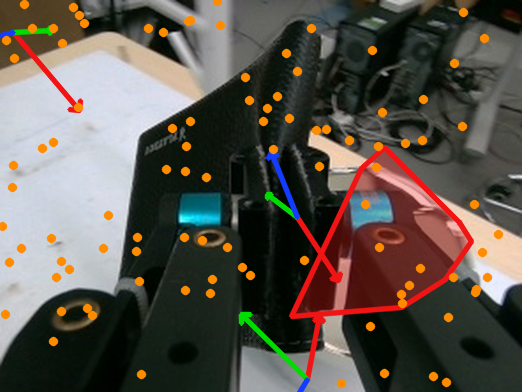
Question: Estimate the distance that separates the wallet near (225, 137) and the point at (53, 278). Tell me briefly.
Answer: About 256 millimeters.

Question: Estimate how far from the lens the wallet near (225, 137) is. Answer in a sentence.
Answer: I'd estimate 141 millimeters.

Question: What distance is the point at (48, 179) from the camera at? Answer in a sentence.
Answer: The point at (48, 179) sits about 398 millimeters away.

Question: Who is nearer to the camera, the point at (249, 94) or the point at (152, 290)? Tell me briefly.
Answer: the point at (152, 290)

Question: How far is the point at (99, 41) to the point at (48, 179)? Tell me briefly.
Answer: roughly 364 millimeters

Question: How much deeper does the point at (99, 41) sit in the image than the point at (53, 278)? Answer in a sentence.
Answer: The point at (99, 41) is 339 millimeters farther back.

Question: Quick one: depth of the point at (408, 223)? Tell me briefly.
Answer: Depth: 88 millimeters.

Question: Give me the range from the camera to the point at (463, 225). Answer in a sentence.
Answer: It's 409 millimeters away.

